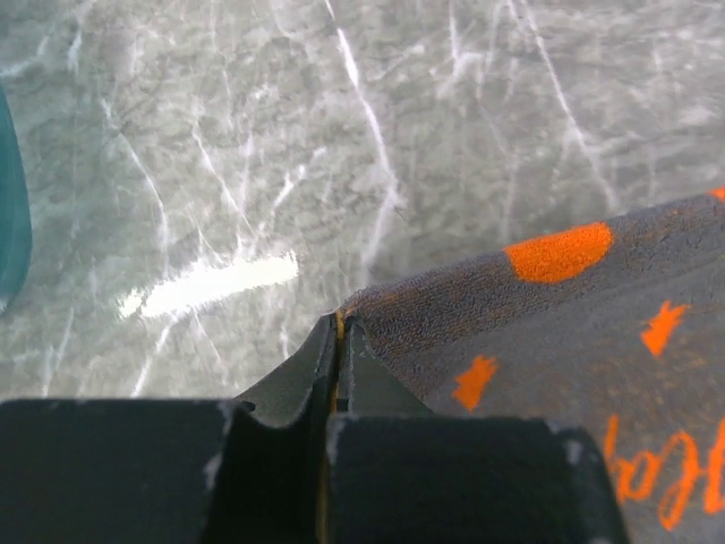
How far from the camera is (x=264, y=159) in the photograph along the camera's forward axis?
237 mm

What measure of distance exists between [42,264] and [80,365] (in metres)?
0.056

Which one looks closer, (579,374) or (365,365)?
(365,365)

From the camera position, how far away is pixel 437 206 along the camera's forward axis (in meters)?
0.245

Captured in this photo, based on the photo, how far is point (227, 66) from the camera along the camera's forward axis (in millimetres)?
236

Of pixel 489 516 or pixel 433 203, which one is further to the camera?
pixel 433 203

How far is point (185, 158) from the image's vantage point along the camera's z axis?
9.20 inches

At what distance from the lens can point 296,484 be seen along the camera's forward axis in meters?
0.056

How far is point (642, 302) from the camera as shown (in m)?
0.247

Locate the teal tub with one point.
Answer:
(9, 215)

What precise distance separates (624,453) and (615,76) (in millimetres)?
217

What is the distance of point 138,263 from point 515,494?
9.41 inches

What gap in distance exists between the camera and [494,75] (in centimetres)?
24.8

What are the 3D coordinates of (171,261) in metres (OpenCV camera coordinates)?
(-0.100, -0.007, 0.233)

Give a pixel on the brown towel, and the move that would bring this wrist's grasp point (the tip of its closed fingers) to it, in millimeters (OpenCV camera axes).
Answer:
[566,340], offset (120, 19, 96)

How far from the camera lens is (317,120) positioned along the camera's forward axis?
24.0 cm

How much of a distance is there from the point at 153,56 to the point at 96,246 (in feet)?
0.344

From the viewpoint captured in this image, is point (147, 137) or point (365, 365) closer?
point (365, 365)

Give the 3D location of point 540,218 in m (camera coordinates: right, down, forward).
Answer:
(0.102, -0.032, 0.250)
